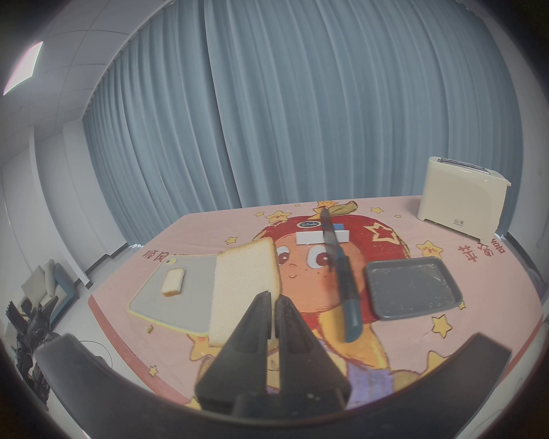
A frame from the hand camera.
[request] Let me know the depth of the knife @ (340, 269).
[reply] 0.181 m
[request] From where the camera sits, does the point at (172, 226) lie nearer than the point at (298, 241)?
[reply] No
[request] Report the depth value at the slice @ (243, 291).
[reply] 0.092 m
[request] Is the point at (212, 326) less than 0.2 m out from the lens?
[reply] Yes
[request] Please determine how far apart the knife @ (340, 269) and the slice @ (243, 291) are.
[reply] 0.141 m
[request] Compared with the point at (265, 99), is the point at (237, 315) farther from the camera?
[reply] No
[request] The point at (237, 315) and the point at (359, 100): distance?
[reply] 1.079 m
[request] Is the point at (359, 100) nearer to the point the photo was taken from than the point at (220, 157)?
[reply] Yes
